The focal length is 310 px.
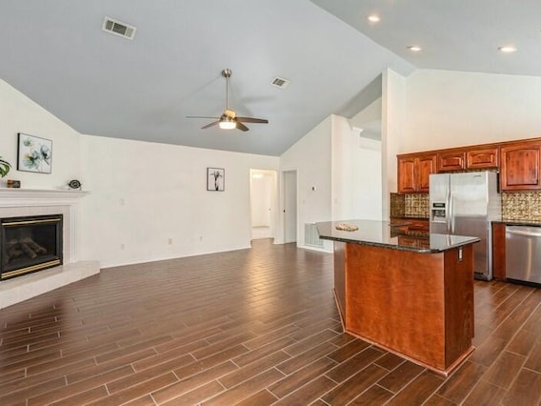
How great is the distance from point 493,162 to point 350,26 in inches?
123

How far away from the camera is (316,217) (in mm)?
7809

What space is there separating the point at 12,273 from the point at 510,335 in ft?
20.3

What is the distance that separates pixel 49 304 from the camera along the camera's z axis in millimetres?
4075

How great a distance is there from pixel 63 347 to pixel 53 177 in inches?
141

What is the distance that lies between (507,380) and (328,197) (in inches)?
216

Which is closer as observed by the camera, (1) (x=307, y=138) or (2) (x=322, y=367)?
(2) (x=322, y=367)

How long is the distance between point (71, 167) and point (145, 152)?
137 cm

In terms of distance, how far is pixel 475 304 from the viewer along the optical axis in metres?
3.68

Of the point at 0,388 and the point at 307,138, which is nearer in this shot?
the point at 0,388

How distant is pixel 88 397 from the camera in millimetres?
2120

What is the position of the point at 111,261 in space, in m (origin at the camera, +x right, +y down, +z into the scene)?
(-3.10, 1.15, 6.23)

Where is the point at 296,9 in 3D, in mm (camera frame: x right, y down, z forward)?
(360, -2616, 4176)

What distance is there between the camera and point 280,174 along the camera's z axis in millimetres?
8925

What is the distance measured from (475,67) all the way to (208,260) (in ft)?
19.8

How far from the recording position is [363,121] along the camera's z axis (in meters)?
7.56

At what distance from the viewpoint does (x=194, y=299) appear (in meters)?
4.11

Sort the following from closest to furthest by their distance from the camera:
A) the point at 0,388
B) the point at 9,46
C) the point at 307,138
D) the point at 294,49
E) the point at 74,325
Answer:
the point at 0,388, the point at 74,325, the point at 9,46, the point at 294,49, the point at 307,138

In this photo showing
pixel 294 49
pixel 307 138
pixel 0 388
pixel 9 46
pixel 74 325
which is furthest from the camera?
pixel 307 138

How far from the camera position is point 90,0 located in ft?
11.6

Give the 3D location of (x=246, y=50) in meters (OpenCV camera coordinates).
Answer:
(-0.36, -2.33, 4.74)

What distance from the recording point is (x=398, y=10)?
11.7ft

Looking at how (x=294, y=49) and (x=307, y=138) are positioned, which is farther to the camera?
(x=307, y=138)
